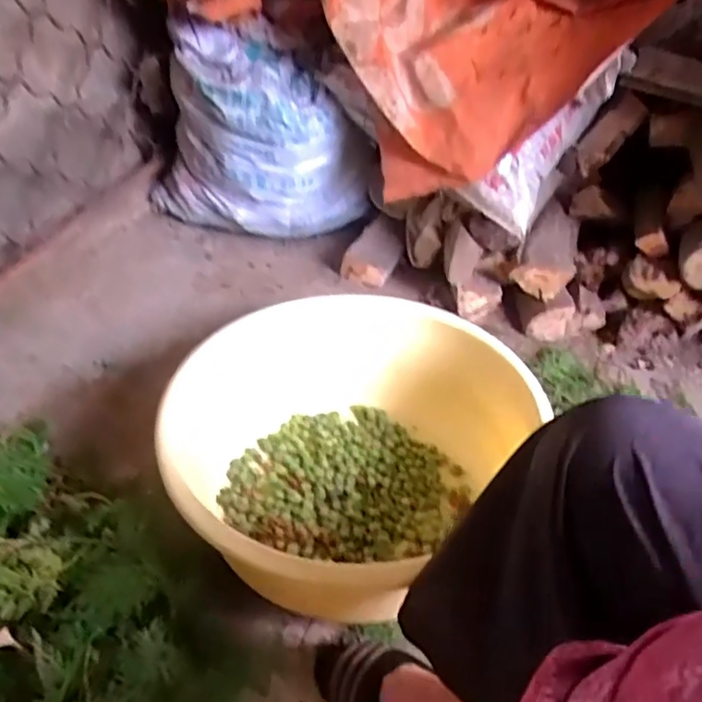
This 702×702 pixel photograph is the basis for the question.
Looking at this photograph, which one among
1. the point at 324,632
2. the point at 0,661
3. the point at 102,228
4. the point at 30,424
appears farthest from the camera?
the point at 102,228

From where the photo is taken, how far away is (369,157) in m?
1.162

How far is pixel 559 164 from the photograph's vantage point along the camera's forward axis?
39.48 inches

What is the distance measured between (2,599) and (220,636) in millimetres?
222

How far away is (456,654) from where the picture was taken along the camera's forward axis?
52.8 centimetres

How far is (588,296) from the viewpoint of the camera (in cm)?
107.7

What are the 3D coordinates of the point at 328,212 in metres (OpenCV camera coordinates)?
(-0.046, -0.278, 1.269)

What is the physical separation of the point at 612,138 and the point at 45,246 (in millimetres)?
1030

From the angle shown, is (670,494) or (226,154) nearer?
(670,494)

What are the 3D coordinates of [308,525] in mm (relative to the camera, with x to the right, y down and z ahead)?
(-53, 220, 803)

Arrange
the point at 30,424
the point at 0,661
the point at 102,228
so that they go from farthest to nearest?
1. the point at 102,228
2. the point at 30,424
3. the point at 0,661

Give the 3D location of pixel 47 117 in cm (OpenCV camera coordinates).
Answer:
(-53.6, -41.2, 110.7)

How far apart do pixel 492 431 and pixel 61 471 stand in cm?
58.1

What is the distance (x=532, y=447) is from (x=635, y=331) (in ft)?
2.317

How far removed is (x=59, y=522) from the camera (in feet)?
2.495

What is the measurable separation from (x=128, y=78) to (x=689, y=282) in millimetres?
1122

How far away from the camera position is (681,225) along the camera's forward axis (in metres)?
1.091

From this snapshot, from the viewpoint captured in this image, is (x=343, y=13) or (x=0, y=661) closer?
(x=0, y=661)

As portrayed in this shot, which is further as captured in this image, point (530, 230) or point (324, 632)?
point (530, 230)

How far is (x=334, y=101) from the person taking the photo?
1.115 meters

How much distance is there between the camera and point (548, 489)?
454 millimetres

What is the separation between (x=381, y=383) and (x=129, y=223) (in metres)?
0.708

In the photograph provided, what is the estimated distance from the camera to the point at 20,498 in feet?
2.532
